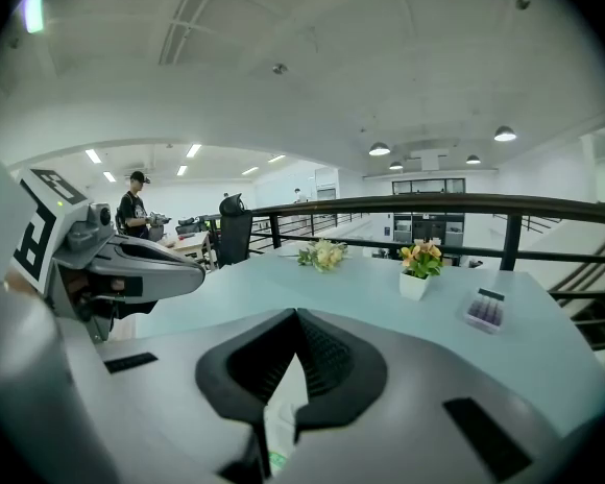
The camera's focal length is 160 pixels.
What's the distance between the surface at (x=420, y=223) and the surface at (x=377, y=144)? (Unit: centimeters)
I'd say 448 cm.
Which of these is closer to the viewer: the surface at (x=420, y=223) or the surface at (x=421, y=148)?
The surface at (x=421, y=148) is closest.
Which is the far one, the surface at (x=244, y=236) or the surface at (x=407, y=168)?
Looks like the surface at (x=407, y=168).
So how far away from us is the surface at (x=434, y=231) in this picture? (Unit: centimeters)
544 cm or so.
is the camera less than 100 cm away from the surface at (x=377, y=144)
No
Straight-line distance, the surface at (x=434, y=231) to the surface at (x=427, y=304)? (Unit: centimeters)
The distance is about 730 cm.
